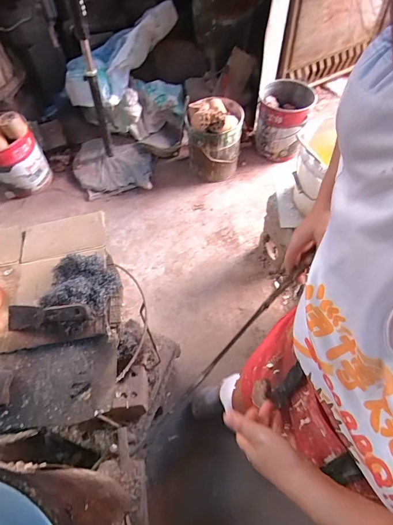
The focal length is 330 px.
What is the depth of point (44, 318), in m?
0.61
